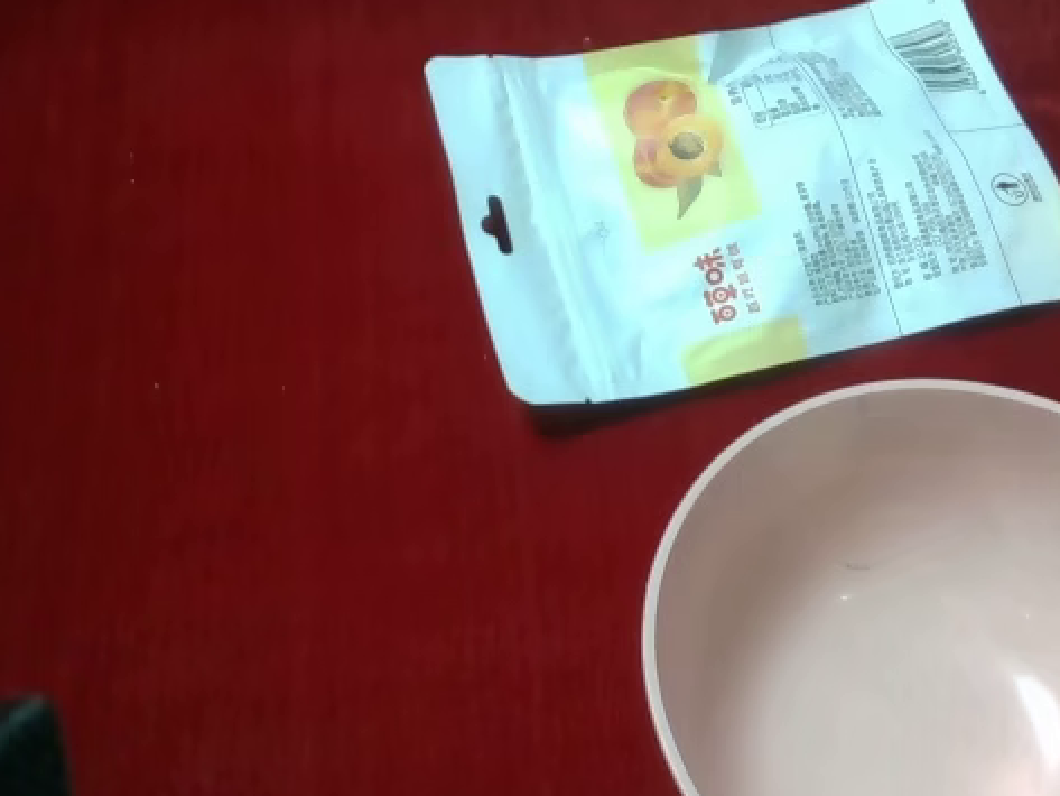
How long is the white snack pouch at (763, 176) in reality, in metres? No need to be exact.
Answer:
It measures roughly 0.20 m.
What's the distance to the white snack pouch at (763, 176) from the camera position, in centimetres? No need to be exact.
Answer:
Roughly 45 cm from the viewpoint.
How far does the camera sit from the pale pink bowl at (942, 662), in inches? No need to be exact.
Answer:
About 15 in.
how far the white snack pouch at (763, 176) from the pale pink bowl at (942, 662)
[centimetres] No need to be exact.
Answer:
Around 17 cm, point to point.
